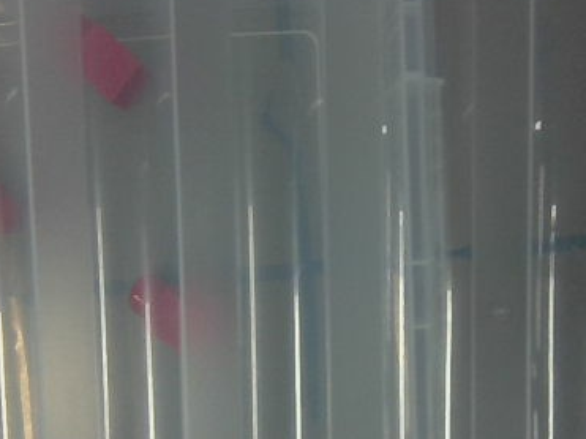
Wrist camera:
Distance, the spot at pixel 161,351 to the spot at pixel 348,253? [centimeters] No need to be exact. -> 9 cm
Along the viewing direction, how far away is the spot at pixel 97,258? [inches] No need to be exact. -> That's 12 in.
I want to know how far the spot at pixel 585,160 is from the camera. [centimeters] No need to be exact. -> About 30 cm from the camera.
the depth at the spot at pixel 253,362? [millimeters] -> Approximately 308 mm.
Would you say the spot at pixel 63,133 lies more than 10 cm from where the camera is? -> Yes.
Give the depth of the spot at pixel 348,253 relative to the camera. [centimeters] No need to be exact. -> Roughly 30 cm from the viewpoint.
